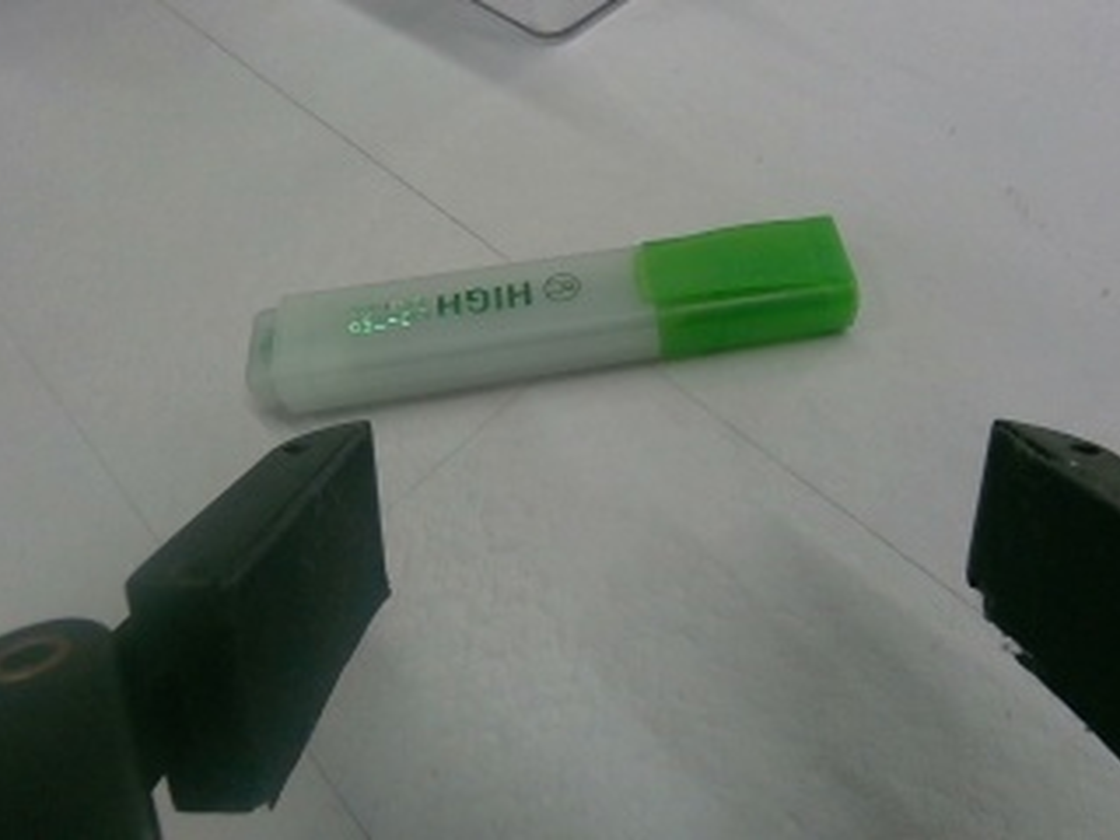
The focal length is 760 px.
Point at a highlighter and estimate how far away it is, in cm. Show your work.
Pixel: (558, 316)
Edge pixels: (251, 364), (853, 270)
Apparent size = sqrt((853 - 251)^2 + (364 - 270)^2) = 609 px
Real size: about 12.0 cm
Distance from the camera = focal length * real size / apparent size = 760 * 12.0 / 609 = 15.0 cm
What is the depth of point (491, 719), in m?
0.125
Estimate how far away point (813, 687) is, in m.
0.123
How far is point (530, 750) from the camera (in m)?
0.122
